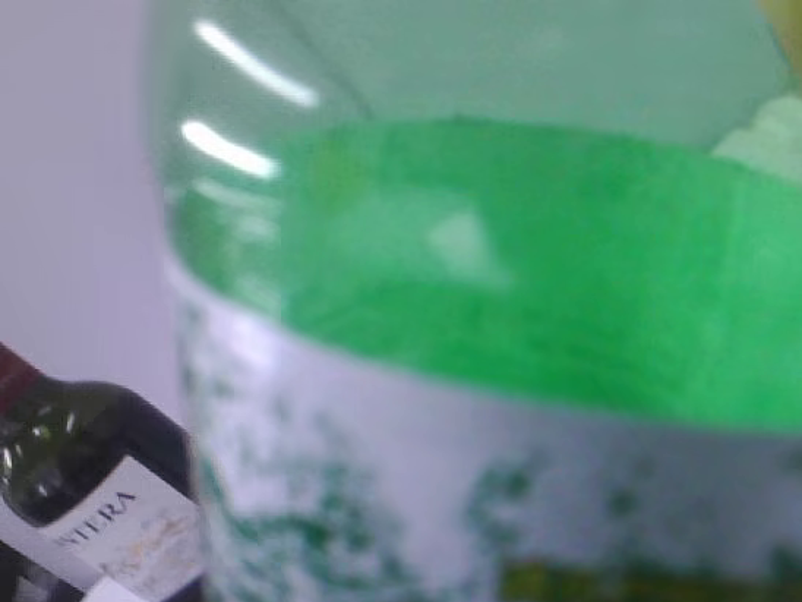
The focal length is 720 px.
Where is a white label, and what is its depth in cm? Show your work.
Pixel: (135, 528)
Endpoints: (104, 573), (168, 487)
Apparent size = √((168 − 104)² + (573 − 487)²) = 107 px
Physical size ≈ 4.4 cm
Distance = focal length × physical size ÷ apparent size = 720 × 4.4 ÷ 107 = 29.6 cm
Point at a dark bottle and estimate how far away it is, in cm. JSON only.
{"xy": [92, 460], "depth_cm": 28.0}
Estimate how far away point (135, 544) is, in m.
0.292
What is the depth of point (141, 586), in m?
0.302
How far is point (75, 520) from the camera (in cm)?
28.1
